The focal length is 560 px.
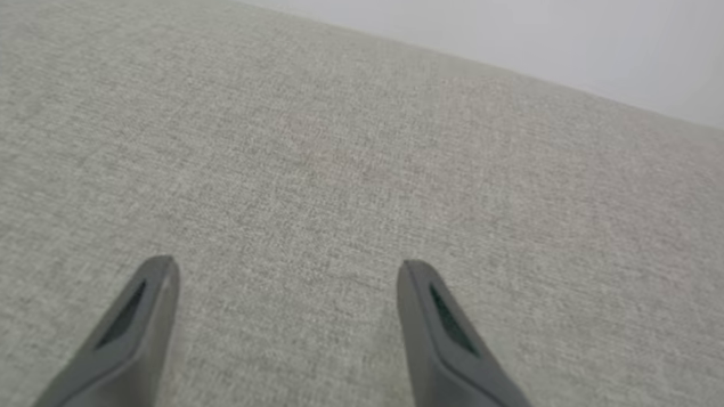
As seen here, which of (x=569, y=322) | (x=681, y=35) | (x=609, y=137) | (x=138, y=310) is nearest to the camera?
(x=138, y=310)

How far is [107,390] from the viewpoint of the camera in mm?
75

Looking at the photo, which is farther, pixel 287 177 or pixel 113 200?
pixel 287 177

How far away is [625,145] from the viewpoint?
0.717ft

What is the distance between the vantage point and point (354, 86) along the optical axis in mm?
205

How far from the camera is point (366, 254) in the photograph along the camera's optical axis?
139mm

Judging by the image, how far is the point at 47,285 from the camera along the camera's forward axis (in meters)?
0.11

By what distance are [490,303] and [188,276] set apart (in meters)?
0.07

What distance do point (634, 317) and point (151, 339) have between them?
0.12m

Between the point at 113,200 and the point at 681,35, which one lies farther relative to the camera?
the point at 681,35

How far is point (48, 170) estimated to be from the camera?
5.29 inches

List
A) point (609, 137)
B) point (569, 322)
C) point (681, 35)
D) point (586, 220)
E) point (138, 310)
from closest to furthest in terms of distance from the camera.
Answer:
point (138, 310) < point (569, 322) < point (586, 220) < point (609, 137) < point (681, 35)

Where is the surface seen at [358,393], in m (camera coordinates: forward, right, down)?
(0.112, -0.001, 0.037)

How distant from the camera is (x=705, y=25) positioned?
1.442 ft

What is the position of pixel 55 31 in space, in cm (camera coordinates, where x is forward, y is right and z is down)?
(19.1, -11.1, -6.3)

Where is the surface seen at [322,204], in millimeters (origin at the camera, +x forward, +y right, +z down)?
(149, -11, 0)

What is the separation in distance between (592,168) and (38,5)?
0.21m

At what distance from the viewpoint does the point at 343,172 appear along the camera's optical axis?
16.1 cm

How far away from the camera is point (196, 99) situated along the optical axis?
17.4 centimetres

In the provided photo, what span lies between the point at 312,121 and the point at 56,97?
0.08 m

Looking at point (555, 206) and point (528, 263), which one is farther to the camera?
point (555, 206)

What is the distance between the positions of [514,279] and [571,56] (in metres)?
0.38

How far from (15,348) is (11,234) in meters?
0.03
